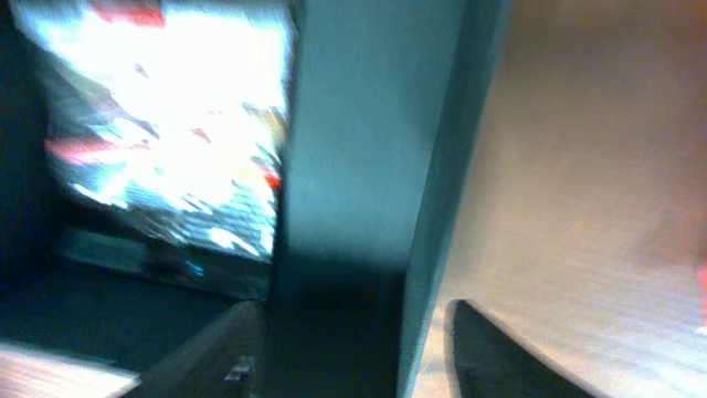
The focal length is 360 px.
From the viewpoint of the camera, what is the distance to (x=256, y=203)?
19.8 centimetres

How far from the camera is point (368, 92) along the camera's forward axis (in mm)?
179

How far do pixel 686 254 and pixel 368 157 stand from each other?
0.561 feet

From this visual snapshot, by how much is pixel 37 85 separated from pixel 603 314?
12.28 inches

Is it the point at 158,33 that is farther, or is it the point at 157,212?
the point at 157,212

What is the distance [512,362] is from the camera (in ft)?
0.21

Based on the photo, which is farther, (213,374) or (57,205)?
(57,205)

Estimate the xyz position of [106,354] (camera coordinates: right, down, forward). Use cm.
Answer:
(-11.5, 7.4, 16.7)

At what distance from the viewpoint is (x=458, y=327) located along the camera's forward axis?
0.286 ft

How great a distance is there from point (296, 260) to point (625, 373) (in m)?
0.20

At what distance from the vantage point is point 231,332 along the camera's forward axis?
3.18 inches

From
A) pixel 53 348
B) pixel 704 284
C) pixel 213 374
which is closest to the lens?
pixel 213 374

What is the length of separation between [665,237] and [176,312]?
0.857 ft

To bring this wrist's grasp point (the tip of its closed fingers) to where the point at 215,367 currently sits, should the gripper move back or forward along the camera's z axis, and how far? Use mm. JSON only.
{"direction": "back", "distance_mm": 21}

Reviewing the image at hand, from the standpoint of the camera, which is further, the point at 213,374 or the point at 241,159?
the point at 241,159

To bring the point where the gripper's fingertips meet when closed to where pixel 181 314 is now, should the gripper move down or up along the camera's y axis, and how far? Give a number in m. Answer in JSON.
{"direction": "down", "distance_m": 0.030}

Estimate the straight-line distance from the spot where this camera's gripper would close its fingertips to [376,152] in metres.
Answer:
0.11

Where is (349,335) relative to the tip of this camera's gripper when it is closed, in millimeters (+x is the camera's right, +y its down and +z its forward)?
(0, 42, 103)

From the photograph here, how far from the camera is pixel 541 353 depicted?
0.21m

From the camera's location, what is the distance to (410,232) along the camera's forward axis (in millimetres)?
196

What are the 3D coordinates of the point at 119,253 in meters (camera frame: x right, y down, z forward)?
(-0.134, 0.033, 0.206)

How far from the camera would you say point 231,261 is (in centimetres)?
20.9

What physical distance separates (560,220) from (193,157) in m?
0.19

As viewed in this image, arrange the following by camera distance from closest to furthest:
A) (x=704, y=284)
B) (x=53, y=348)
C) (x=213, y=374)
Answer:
(x=213, y=374) < (x=53, y=348) < (x=704, y=284)

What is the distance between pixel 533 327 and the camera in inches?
7.97

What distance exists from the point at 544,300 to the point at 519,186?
0.07 meters

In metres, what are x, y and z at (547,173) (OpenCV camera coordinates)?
(0.100, -0.012, 0.180)
